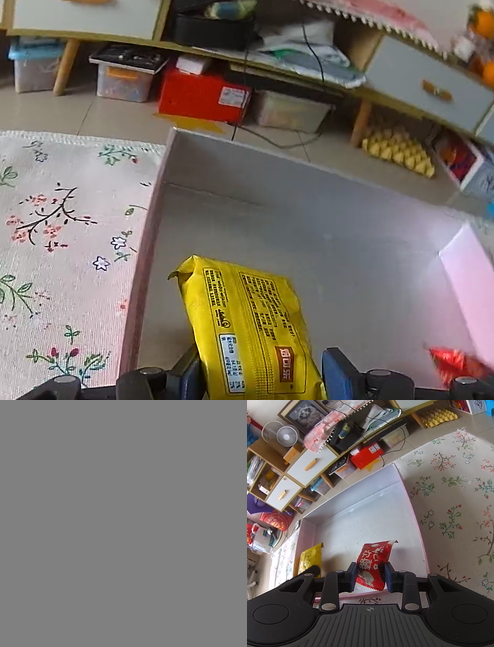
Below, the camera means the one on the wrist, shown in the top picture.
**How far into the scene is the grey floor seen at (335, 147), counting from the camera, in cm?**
Looks like 115.7 centimetres.

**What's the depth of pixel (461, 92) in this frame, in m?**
I'd say 1.058 metres.

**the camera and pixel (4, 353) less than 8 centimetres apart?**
No.

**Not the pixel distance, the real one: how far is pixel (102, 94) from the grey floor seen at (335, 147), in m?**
That's roughly 0.686 metres.

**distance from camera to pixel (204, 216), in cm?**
I'd say 26.4 centimetres.

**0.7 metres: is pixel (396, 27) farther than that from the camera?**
Yes.

